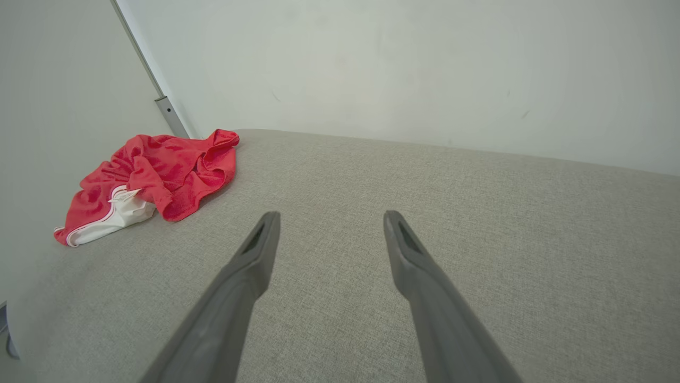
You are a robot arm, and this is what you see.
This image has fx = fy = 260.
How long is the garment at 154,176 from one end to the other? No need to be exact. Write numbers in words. twenty-five centimetres
